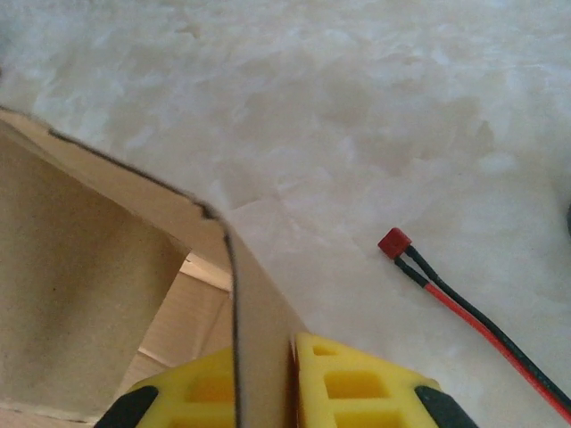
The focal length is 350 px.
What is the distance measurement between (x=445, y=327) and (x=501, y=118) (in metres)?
0.119

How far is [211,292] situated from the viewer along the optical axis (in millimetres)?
203

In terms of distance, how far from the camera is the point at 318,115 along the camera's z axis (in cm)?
22.7

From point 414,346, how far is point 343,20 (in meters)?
0.221

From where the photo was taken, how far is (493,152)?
18.7cm

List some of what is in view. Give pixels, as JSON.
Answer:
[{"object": "red-and-black cable", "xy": [446, 294]}]

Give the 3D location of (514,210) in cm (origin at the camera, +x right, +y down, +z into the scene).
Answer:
(11.4, -0.3, 17.4)

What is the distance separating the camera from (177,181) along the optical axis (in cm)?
24.0

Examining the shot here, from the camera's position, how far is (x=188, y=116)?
259mm

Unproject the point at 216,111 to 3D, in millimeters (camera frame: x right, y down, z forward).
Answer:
(-50, -77, 253)

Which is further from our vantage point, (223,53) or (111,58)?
(111,58)

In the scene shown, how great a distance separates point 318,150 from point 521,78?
12.1 cm

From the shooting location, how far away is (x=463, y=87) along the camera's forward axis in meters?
0.205

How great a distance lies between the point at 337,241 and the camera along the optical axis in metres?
0.194

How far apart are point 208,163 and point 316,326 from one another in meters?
0.129

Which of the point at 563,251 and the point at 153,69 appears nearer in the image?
the point at 563,251

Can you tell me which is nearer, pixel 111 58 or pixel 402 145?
pixel 402 145

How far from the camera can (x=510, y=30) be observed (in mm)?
210
